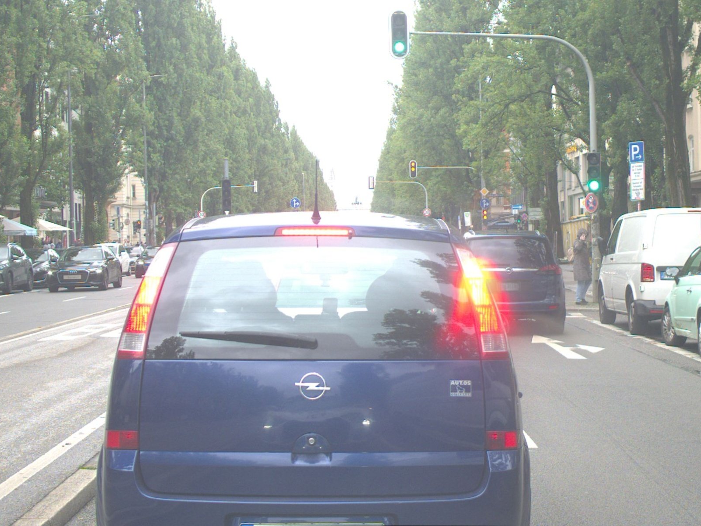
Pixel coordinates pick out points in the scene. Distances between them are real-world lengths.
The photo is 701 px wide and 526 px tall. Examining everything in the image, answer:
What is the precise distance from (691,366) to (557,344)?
135 inches

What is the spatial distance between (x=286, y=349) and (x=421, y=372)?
1.67ft

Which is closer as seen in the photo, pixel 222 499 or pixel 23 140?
pixel 222 499

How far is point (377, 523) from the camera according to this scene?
5.28 meters

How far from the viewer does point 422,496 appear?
210 inches

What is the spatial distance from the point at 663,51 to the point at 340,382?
134ft

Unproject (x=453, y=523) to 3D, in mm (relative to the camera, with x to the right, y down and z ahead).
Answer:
(365, 921, 5339)

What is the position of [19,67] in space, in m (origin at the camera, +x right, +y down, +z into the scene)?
(-13.81, -8.12, 62.90)

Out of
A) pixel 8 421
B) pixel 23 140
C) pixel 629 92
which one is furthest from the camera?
pixel 23 140

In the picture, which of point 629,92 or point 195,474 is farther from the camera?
point 629,92

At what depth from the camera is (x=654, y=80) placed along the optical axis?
44.5 m

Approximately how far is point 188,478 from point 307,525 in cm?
46

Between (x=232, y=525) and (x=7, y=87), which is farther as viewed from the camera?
(x=7, y=87)

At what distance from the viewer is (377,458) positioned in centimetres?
535

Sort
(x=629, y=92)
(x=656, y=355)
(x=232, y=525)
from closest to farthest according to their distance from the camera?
(x=232, y=525) → (x=656, y=355) → (x=629, y=92)

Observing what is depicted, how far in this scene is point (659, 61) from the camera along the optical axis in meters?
44.4

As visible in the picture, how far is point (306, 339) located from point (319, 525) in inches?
34.0

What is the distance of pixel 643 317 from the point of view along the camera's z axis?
2336cm

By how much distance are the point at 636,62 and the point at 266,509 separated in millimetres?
47259

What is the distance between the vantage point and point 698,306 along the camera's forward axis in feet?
64.1

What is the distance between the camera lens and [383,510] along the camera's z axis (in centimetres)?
532

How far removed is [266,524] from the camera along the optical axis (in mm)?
5342

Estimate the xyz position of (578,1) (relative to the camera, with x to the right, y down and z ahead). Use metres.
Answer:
(7.86, -8.93, 51.59)
